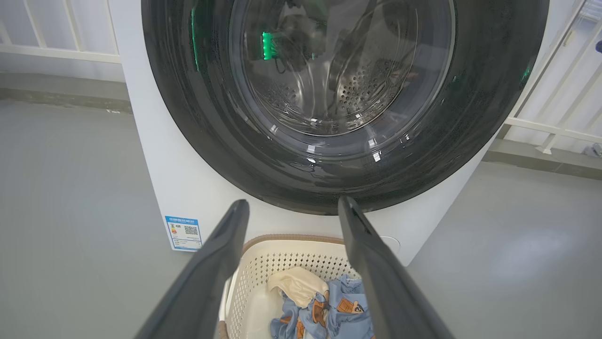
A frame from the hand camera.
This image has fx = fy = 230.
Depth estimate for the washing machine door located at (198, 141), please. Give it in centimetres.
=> I'd say 32.6 cm.
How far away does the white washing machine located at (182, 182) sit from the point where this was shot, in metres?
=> It's 0.401 m away.
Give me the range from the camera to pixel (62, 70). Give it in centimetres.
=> Around 100.0 cm.
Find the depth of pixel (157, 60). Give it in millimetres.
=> Close to 256 mm.
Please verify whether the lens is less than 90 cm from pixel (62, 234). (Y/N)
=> Y.
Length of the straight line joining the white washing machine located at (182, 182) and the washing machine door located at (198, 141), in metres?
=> Estimated: 0.116 m.
